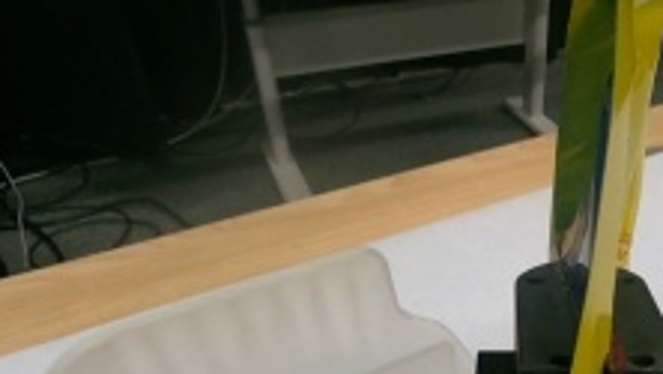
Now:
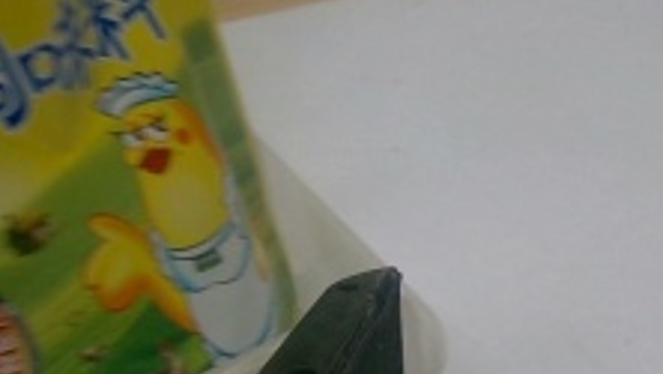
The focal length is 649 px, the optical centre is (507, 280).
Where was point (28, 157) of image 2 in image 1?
out of view
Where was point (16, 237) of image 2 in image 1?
out of view
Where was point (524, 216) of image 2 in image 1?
out of view
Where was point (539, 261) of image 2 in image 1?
out of view
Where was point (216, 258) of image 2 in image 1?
out of view
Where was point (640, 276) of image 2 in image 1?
out of view
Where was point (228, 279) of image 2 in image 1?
out of view
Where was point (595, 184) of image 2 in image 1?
out of view
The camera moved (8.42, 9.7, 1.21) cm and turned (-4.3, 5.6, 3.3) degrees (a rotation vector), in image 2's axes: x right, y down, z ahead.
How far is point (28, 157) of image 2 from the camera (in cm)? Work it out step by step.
In image 1: out of view, so can't triangulate
Estimated depth ≈ 13.0 cm
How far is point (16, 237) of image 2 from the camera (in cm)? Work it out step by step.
In image 1: out of view, so can't triangulate
Estimated depth ≈ 12.7 cm
